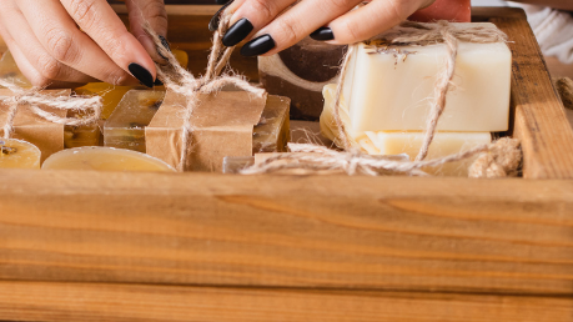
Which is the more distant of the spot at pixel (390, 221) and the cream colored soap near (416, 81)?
I'd go with the cream colored soap near (416, 81).
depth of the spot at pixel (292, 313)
50.4 centimeters from the camera.
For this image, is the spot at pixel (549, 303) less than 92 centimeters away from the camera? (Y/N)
Y
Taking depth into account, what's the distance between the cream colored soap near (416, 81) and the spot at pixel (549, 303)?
~12.9 centimeters
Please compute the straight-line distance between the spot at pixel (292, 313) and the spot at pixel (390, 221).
5.4 centimeters or so.
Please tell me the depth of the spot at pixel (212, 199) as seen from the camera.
The spot at pixel (212, 199) sits about 47.6 centimeters away.
